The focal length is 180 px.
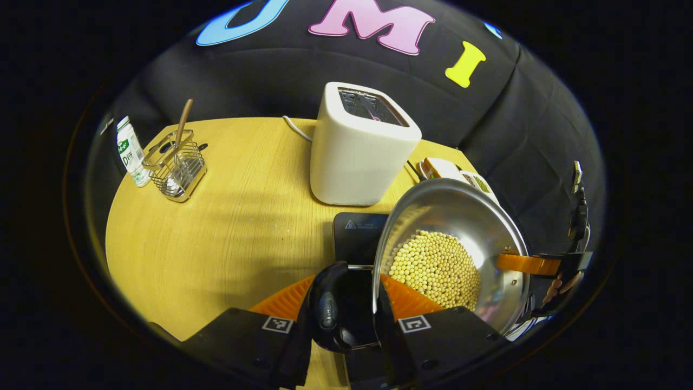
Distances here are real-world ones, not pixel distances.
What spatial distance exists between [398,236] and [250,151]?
0.343m

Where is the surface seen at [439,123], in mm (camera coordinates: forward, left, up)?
(617, -413, 375)

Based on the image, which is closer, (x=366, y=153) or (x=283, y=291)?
(x=283, y=291)

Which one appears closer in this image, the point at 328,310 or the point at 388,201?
the point at 328,310

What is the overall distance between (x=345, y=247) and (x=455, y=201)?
16.4 centimetres

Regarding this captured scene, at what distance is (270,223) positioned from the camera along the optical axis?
0.785ft

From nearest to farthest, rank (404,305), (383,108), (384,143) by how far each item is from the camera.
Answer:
(404,305)
(384,143)
(383,108)

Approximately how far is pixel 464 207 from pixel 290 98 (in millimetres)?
559

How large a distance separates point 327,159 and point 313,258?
149 millimetres

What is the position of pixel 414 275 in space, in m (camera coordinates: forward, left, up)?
(0.166, -0.077, -0.099)

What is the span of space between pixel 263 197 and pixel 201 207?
4.69 inches

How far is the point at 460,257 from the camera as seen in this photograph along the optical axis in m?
0.198

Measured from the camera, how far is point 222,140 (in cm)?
33.1

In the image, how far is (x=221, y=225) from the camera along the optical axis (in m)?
0.213

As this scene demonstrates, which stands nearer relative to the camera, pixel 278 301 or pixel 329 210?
pixel 278 301

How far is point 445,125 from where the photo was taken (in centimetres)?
63.3

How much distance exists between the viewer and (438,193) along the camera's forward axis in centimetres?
19.4

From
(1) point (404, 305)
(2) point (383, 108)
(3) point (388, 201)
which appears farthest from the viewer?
(3) point (388, 201)

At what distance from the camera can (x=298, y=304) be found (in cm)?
8.5

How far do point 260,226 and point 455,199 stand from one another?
0.925 feet

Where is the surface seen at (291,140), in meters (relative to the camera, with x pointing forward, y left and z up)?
(0.382, 0.132, 0.159)

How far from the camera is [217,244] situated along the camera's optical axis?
19.3cm

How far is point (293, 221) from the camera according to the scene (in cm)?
25.2
